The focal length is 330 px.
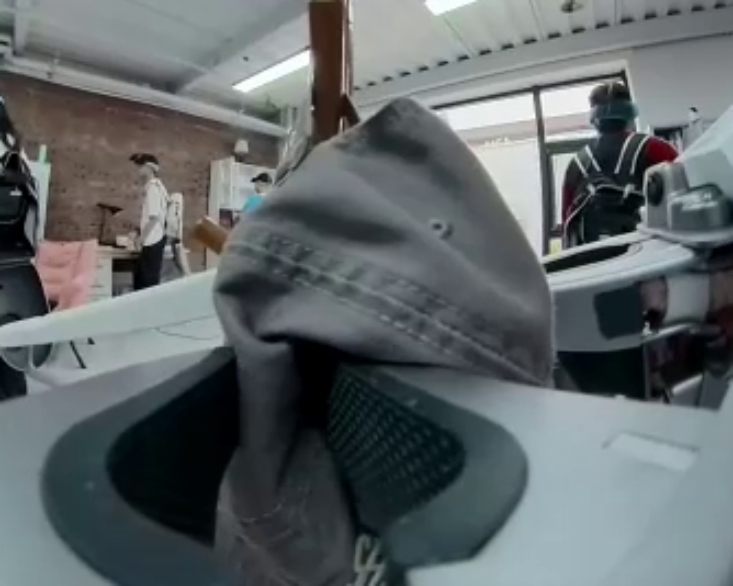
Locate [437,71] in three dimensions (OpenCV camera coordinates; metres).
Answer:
(0.908, -2.354, 3.145)

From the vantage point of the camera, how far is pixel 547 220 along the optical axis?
3311mm

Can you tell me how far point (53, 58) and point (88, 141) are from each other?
1.02 meters

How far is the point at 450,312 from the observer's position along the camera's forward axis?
9.9 cm

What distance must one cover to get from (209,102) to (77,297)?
9.505 feet

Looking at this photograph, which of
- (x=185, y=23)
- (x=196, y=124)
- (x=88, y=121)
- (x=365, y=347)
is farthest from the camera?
(x=196, y=124)

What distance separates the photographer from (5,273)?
83.5cm

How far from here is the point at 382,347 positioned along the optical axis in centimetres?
9.6

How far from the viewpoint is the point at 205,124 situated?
3.62 metres

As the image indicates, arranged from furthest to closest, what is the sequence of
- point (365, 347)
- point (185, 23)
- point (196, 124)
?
point (196, 124)
point (185, 23)
point (365, 347)

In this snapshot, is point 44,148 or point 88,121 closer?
point 44,148

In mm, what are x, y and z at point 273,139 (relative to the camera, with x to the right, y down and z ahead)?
(-1249, -2090, 4076)

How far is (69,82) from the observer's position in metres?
1.99

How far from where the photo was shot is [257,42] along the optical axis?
7.175ft

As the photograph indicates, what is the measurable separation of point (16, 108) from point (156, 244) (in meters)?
2.12

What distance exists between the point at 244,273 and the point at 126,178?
13.455 ft

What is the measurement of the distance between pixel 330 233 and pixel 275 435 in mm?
64

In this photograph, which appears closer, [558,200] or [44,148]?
[44,148]

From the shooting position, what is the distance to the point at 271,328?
0.10 m

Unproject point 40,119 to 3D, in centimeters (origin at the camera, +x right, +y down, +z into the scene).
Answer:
(-325.5, -153.1, 197.7)

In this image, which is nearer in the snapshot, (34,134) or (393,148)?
(393,148)

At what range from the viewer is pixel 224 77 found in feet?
9.61

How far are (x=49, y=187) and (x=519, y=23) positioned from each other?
193.86 inches
